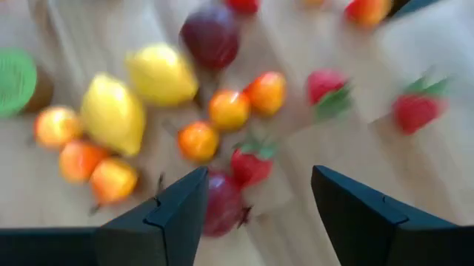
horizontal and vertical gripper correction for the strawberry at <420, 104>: Right: 12.6 cm; up: 1.2 cm.
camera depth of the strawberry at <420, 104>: 18.3 cm.
